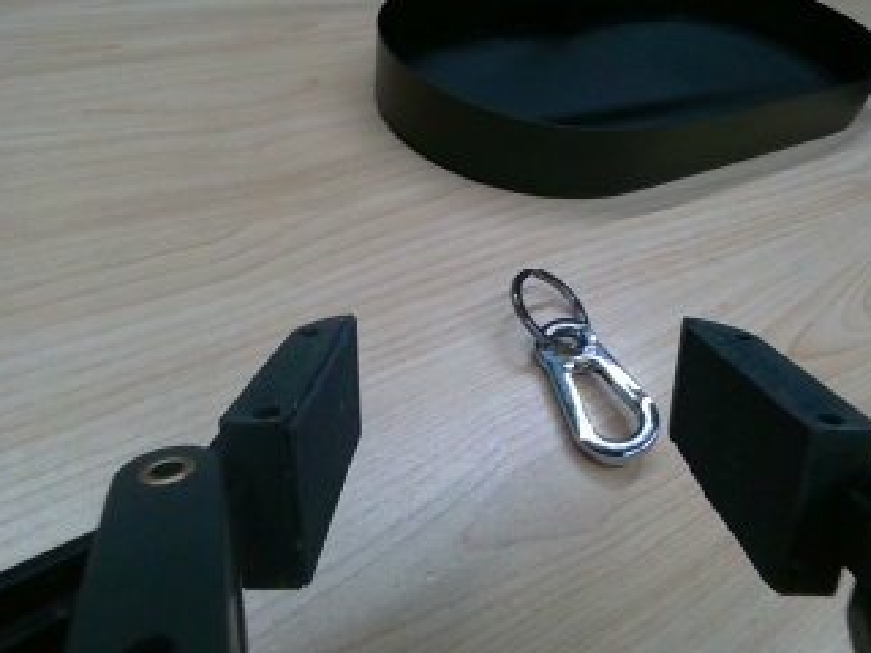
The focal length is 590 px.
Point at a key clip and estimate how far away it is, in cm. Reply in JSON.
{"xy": [572, 355], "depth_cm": 17.4}
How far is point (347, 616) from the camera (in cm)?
12.5
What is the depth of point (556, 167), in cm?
22.7
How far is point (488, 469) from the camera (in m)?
0.15
